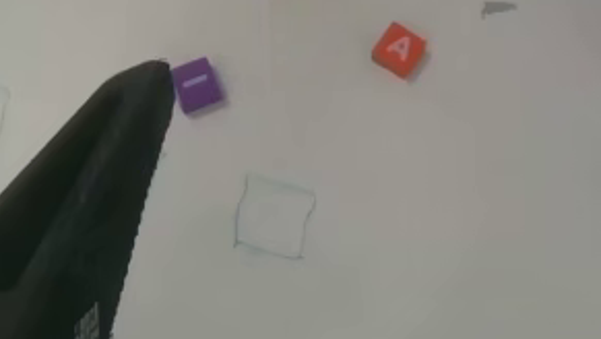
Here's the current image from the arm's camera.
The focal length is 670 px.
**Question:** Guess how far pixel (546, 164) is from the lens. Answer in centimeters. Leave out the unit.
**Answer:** 47.5

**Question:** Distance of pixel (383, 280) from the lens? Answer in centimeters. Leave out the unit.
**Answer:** 45.7

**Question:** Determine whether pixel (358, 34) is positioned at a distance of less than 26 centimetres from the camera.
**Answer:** Nope.

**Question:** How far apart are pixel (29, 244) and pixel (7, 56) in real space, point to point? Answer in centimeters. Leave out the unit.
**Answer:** 45.0

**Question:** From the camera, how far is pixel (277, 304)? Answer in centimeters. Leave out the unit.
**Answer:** 45.4

